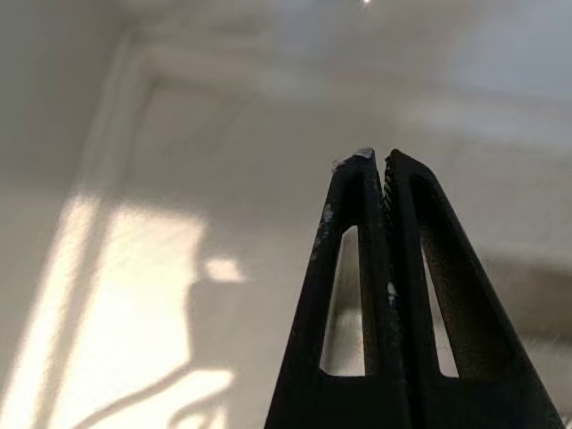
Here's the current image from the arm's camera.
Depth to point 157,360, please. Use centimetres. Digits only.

42.6

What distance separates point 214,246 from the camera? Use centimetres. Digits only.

45.6

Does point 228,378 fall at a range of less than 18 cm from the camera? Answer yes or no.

No.

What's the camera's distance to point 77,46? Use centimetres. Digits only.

41.4

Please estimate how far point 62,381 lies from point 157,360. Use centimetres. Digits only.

5.9

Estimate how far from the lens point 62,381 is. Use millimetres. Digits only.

414

